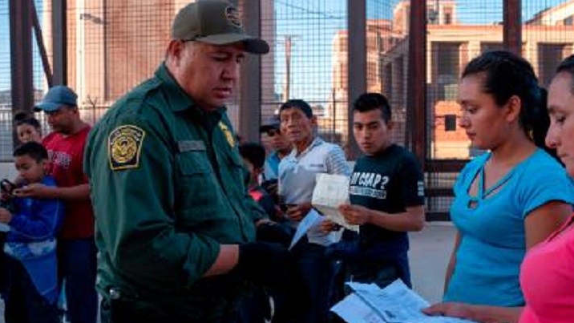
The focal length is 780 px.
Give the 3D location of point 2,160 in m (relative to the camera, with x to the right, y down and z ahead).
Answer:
(-3.84, -0.01, 10.55)

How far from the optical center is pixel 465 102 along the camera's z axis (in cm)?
245

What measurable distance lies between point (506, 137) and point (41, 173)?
3381 mm

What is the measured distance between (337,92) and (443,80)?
57.4 inches

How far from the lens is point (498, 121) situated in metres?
2.39

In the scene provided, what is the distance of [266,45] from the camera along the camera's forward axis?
255cm

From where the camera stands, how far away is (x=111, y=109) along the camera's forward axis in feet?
7.33

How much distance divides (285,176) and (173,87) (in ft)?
9.44

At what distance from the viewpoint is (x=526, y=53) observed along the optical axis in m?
10.1

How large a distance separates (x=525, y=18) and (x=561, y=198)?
27.6ft

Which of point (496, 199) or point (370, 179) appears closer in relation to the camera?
point (496, 199)

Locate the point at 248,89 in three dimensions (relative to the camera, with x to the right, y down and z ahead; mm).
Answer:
(-500, -928, 9999)

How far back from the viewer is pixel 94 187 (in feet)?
7.10

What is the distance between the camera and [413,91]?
10145 mm

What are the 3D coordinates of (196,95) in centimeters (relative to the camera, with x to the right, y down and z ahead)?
(-27, -20, 234)

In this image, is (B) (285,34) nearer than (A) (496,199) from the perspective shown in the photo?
No

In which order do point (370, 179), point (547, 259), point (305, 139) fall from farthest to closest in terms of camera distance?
1. point (305, 139)
2. point (370, 179)
3. point (547, 259)

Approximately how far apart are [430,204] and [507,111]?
812 cm

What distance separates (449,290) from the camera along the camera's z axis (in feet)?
8.43

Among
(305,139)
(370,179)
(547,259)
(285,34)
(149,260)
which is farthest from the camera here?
(285,34)

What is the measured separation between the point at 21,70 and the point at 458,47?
5795 millimetres

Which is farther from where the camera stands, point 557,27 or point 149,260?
point 557,27

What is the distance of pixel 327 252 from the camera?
4334 mm
